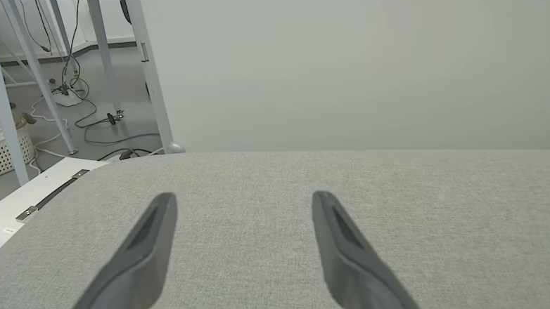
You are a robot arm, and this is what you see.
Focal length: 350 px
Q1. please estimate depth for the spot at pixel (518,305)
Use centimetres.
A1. 22.5 cm

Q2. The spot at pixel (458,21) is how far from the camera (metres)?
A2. 0.542 m

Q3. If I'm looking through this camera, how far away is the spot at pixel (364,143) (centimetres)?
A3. 66.5 cm

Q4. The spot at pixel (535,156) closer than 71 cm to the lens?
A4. Yes

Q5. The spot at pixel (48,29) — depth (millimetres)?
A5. 2256 mm

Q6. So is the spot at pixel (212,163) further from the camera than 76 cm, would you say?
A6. No

